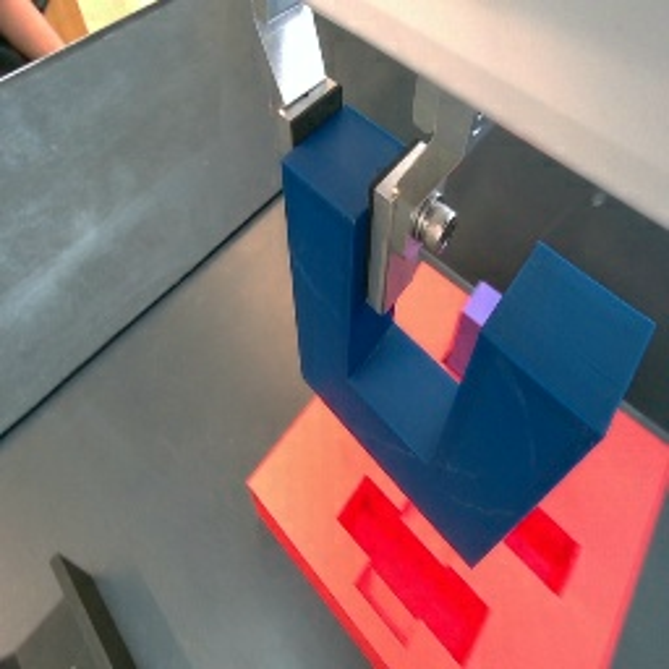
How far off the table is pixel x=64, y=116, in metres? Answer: 0.118 metres.
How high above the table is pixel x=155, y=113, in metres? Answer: 0.093 metres.
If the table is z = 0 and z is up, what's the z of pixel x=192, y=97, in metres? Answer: 0.089 metres.
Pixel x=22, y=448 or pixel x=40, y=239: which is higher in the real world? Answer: Pixel x=40, y=239.
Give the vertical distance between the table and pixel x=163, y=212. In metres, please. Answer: 0.043 metres.
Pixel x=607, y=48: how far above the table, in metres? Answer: 0.314 metres.
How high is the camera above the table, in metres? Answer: 0.342 metres.
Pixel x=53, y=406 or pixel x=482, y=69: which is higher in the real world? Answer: Pixel x=482, y=69.
